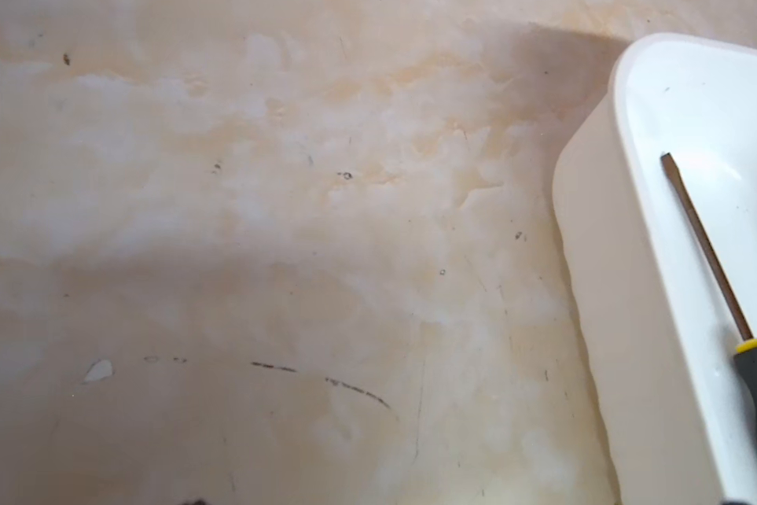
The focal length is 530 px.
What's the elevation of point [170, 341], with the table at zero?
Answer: approx. 0.0 inches
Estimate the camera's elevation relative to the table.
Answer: approx. 7.2 inches
